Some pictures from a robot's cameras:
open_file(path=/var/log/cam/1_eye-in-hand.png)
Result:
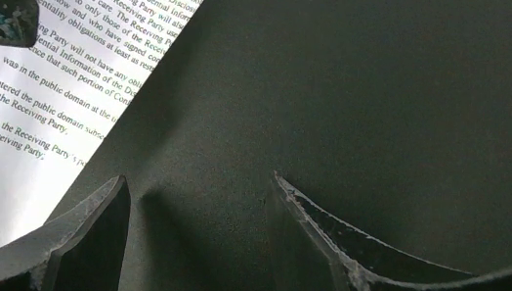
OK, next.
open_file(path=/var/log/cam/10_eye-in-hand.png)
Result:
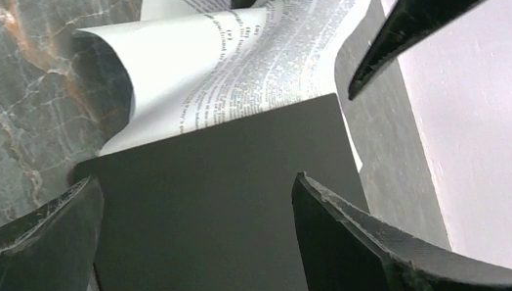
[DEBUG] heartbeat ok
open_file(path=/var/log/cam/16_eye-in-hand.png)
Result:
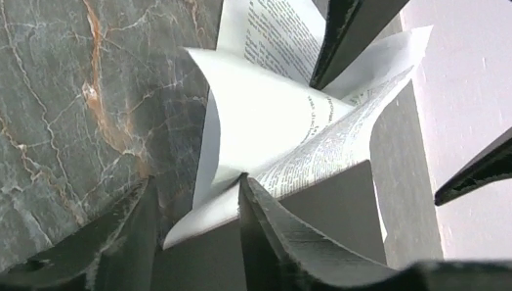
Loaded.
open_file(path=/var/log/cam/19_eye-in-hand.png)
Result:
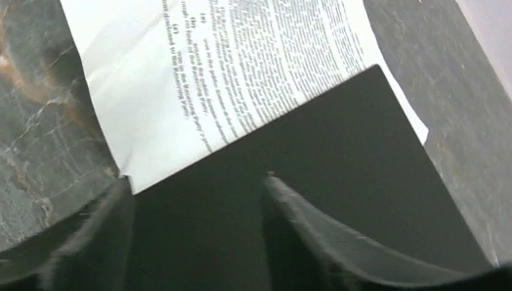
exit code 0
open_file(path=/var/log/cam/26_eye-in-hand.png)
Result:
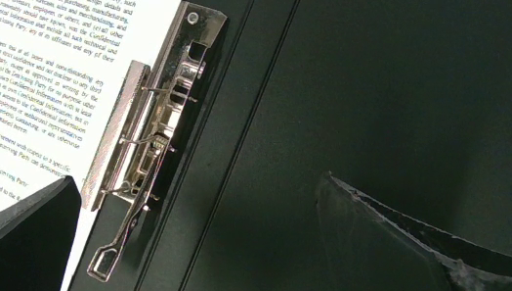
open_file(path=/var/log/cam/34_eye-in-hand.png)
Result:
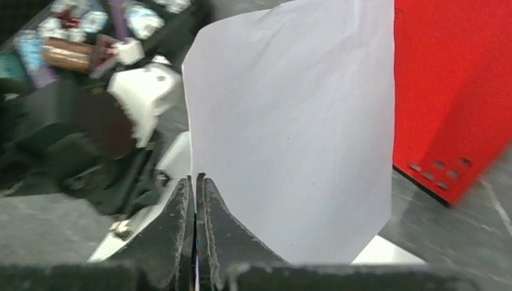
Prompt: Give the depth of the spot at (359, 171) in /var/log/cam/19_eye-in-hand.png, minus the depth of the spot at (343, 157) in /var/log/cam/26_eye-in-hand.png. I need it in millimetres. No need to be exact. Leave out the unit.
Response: 114

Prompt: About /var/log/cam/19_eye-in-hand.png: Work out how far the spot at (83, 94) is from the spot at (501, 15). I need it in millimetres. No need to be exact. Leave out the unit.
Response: 653

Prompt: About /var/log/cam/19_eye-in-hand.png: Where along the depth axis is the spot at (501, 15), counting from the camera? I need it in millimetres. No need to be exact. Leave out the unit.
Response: 645

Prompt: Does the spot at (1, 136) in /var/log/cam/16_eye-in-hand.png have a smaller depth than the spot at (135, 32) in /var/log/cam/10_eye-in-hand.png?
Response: Yes.

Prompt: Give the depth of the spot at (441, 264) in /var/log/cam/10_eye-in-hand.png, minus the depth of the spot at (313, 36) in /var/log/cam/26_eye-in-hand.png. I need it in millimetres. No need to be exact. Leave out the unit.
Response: -110

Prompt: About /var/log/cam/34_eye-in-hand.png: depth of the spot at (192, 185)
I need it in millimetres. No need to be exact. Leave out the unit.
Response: 134

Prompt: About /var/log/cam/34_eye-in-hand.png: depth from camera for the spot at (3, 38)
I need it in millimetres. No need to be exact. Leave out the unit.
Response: 623

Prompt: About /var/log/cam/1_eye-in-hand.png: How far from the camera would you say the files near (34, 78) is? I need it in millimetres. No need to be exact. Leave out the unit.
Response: 171

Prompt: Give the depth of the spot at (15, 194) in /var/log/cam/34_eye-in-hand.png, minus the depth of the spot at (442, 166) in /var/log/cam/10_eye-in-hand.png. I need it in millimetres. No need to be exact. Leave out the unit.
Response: -417

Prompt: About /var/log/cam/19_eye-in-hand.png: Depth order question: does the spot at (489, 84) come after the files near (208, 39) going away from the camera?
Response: Yes.

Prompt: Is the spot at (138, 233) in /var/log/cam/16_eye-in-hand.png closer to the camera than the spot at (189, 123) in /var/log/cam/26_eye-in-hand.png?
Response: Yes.

